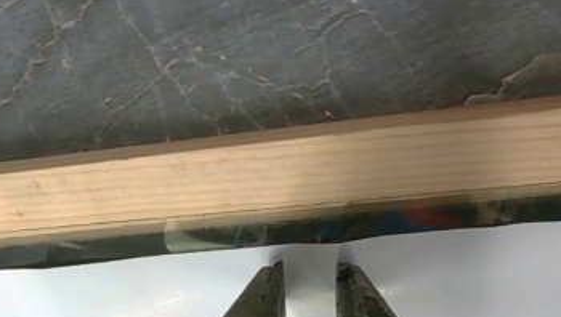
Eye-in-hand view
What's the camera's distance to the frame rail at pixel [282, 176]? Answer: About 5.5 in
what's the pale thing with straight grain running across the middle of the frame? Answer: a strip of wood
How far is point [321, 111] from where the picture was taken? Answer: About 6.1 in
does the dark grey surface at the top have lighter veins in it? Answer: yes, it does
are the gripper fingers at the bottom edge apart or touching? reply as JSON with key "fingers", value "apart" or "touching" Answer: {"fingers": "apart"}
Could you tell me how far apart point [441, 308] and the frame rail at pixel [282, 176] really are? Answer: About 1.9 in
